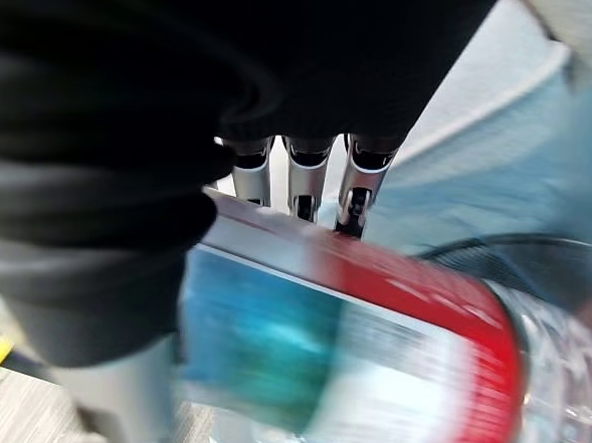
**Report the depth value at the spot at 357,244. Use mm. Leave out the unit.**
122

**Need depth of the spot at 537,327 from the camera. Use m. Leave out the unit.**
0.122

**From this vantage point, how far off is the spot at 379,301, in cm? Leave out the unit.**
10.4

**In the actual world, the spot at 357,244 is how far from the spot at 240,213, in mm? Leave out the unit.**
48

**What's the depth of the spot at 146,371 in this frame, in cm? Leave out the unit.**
6.8

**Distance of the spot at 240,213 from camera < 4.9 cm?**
no

